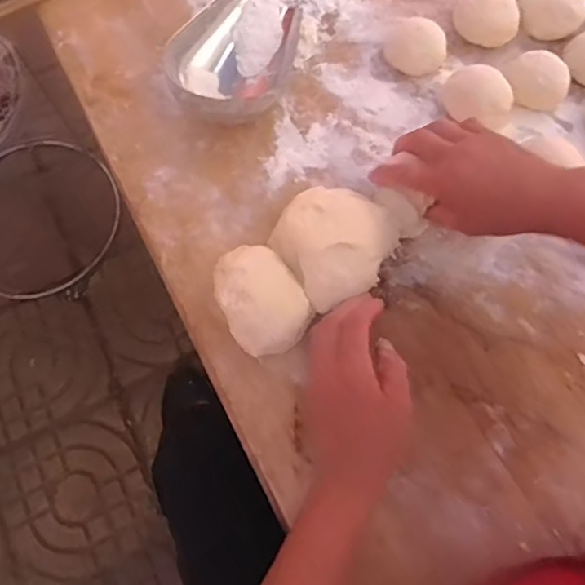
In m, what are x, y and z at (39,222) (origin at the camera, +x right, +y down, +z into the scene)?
(-0.513, -0.143, 1.160)

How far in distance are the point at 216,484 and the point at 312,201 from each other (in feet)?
1.060

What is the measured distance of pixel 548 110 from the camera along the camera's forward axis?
23.73 inches

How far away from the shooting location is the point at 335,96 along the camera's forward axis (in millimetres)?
605

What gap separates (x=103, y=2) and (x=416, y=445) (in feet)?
1.875

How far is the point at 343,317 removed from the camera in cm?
48.0

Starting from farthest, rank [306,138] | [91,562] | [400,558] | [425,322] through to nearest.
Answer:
[91,562]
[306,138]
[425,322]
[400,558]

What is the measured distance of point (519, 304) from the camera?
545mm

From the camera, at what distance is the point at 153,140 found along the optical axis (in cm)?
58.8

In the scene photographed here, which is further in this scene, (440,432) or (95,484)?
(95,484)

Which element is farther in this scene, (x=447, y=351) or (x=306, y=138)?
(x=306, y=138)

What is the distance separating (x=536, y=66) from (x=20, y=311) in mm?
994

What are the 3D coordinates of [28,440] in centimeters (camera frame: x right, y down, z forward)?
(-47.6, 26.4, 107.6)

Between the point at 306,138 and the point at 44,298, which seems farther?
the point at 44,298

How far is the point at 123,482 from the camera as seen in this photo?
105.1cm

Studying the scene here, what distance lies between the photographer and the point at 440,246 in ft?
1.840

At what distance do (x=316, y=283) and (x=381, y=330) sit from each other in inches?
2.94

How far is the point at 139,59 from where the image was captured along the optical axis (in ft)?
2.028

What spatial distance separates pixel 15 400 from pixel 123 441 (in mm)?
223

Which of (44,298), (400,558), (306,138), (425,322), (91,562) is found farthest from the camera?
(44,298)

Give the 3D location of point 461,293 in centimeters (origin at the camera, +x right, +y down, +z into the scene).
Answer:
(15.6, -0.1, 54.8)

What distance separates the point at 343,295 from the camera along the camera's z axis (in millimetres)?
509

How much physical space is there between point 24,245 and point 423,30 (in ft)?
2.967
